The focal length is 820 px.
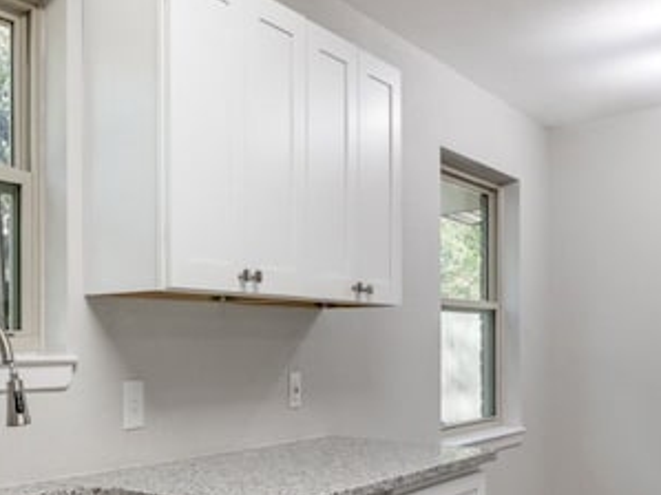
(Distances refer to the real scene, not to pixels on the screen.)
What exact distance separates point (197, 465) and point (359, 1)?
1849 mm

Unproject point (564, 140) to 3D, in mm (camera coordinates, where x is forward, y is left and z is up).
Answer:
(4977, -1264, 570)

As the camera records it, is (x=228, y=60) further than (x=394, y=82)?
No

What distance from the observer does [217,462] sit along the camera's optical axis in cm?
221

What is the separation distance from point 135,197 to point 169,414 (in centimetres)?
64

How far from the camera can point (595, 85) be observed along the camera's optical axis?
427 cm

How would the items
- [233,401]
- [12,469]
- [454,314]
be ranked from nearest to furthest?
[12,469]
[233,401]
[454,314]

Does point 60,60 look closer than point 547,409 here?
Yes

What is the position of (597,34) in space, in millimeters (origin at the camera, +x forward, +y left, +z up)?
(3613, -1024, 821)

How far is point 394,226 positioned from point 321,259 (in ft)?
1.48

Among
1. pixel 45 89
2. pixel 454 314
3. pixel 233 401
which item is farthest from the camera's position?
pixel 454 314

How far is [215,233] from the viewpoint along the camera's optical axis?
199 centimetres

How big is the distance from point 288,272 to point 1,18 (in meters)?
0.97

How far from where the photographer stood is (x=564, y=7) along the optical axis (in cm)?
334

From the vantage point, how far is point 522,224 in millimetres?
4632

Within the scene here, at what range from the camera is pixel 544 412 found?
4.81 meters

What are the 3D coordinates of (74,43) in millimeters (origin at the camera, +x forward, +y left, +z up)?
(2036, 636, 505)

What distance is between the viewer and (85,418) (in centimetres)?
194

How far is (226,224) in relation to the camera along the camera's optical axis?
2.02 m

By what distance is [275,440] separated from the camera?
8.60ft

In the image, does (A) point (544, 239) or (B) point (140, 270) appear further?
(A) point (544, 239)

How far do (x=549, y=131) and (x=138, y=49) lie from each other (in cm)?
348

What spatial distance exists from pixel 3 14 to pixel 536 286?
3450 millimetres
